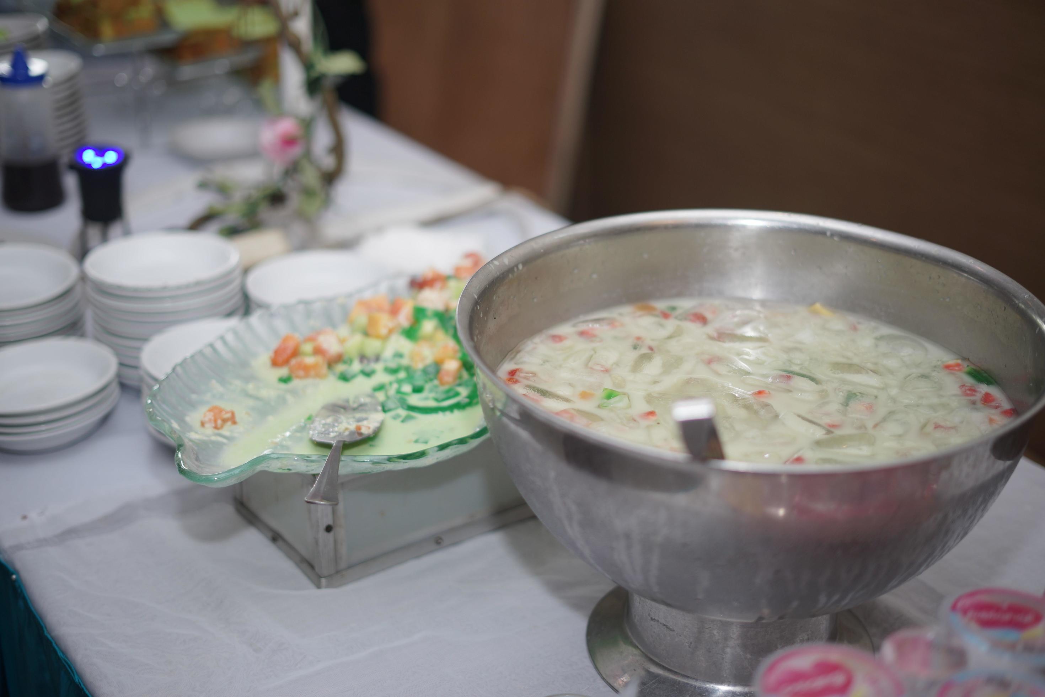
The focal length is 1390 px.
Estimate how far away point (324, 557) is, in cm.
108.6
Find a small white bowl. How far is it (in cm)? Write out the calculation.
Location: (160, 261)
Edges: (84, 267), (238, 255)
Span in pixels = sqrt((238 - 84)^2 + (267 - 255)^2) = 154 px
Real span ≈ 15.9 cm
Depth = focal length * real span / span in pixels = 1390 * 15.9 / 154 = 143.5 cm
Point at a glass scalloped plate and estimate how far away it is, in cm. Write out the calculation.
Location: (261, 399)
Edges: (145, 402), (484, 424)
Span in pixels = sqrt((484 - 145)^2 + (424 - 402)^2) = 340 px
Real span ≈ 28.2 cm
Depth = focal length * real span / span in pixels = 1390 * 28.2 / 340 = 115.3 cm
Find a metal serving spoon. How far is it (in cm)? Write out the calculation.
Location: (339, 434)
Edges: (310, 503), (368, 392)
Span in pixels = sqrt((368 - 310)^2 + (503 - 392)^2) = 125 px
Real span ≈ 9.9 cm
Depth = focal length * real span / span in pixels = 1390 * 9.9 / 125 = 110.1 cm
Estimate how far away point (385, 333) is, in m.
1.227
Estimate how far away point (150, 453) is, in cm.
124.5
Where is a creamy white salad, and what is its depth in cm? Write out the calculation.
Location: (757, 382)
Edges: (507, 361), (1008, 402)
Span in pixels = sqrt((1008 - 507)^2 + (402 - 361)^2) = 503 px
Real span ≈ 39.3 cm
Depth = focal length * real span / span in pixels = 1390 * 39.3 / 503 = 108.6 cm
